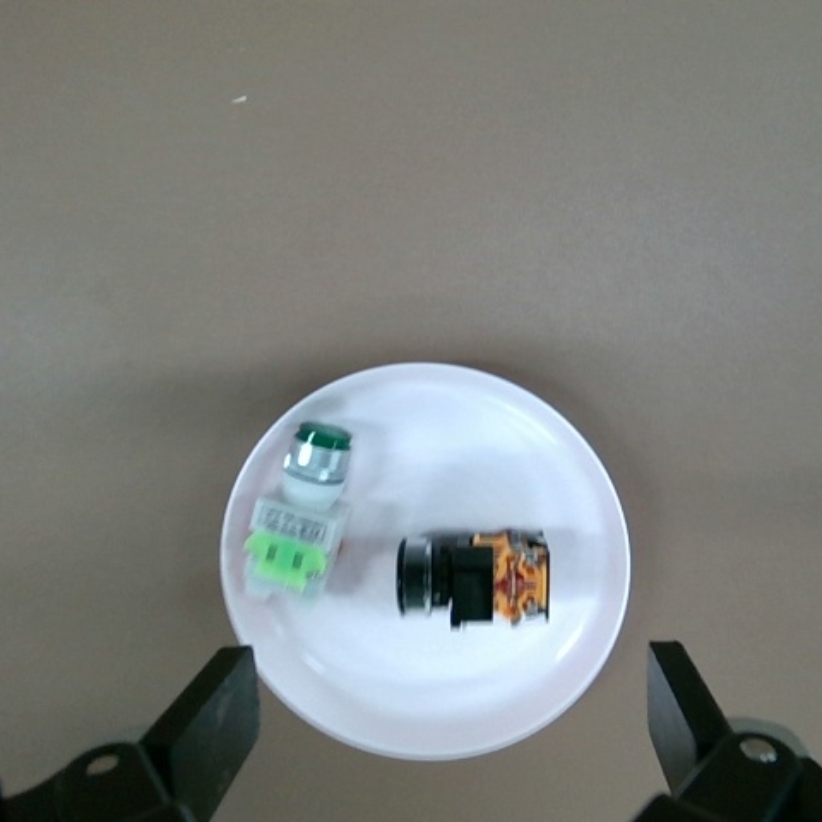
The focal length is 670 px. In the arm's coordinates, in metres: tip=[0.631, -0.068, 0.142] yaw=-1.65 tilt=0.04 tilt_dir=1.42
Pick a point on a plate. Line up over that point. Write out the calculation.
Plate: at (459, 694)
Where the gripper would land: (481, 504)
Offset right in the image ≈ -0.012 m
Offset up in the image ≈ -0.095 m
Image right, in the arm's axes = (cos(yaw), sin(yaw)) = (cos(-1.65), sin(-1.65)) = (-0.079, -0.997)
Image up, in the arm's axes = (-sin(yaw), cos(yaw)) = (0.997, -0.079)
Move = offset right × image right + offset up × image up = -0.012 × (-0.079, -0.997) + (-0.095) × (0.997, -0.079) = (-0.094, 0.019) m
Goal = tip + move = (0.631, -0.068) + (-0.094, 0.019) = (0.537, -0.049) m
Length of the move = √((-0.094)² + 0.019²) = 0.096 m
Lined up before the move (within 0.02 m)? 0.096 ≥ 0.02, so no
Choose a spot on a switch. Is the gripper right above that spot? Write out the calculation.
Switch: at (476, 581)
Where the gripper would land: (481, 504)
Offset right in the image ≈ -0.001 m
Offset up in the image ≈ -0.026 m
Image right, in the arm's axes = (cos(yaw), sin(yaw)) = (cos(-1.65), sin(-1.65)) = (-0.079, -0.997)
Image up, in the arm's axes = (-sin(yaw), cos(yaw)) = (0.997, -0.079)
Move = offset right × image right + offset up × image up = -0.001 × (-0.079, -0.997) + (-0.026) × (0.997, -0.079) = (-0.026, 0.003) m
Goal = tip + move = (0.631, -0.068) + (-0.026, 0.003) = (0.605, -0.065) m
Length of the move = √((-0.026)² + 0.003²) = 0.026 m
Lined up (within 0.02 m)? 0.026 ≥ 0.02, so no
